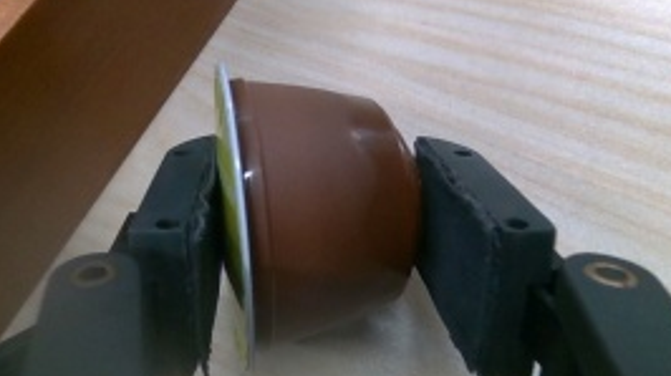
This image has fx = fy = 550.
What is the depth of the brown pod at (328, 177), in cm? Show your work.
True size ≈ 3.8 cm
Endpoints: (320, 91), (343, 322)
Apparent size = √((343 − 320)² + (322 − 91)²) = 232 px
Distance = focal length × true size ÷ apparent size = 550 × 3.8 ÷ 232 = 9.0 cm
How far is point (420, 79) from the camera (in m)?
0.135
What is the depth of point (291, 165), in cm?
8.1
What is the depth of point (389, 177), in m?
0.086
